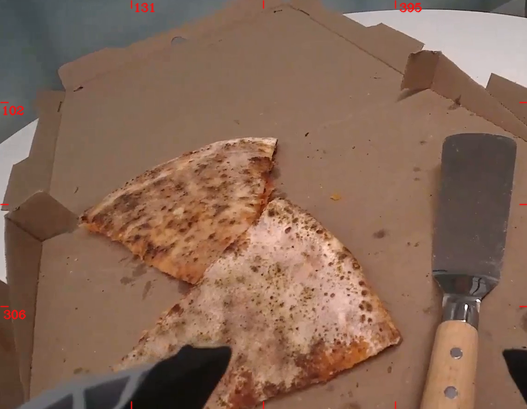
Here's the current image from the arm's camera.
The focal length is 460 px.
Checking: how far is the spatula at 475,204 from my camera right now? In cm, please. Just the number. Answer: 28.9
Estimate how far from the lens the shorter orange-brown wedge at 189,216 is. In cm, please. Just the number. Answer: 37.1
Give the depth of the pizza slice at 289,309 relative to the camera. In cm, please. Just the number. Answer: 25.7
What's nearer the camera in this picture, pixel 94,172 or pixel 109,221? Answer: pixel 109,221
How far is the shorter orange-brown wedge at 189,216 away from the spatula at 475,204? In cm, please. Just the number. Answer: 21.8
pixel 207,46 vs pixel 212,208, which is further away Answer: pixel 207,46
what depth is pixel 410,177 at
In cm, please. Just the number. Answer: 35.3
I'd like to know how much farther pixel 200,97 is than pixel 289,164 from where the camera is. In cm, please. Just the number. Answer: 18.2
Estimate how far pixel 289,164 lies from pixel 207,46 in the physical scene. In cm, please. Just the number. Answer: 42.9
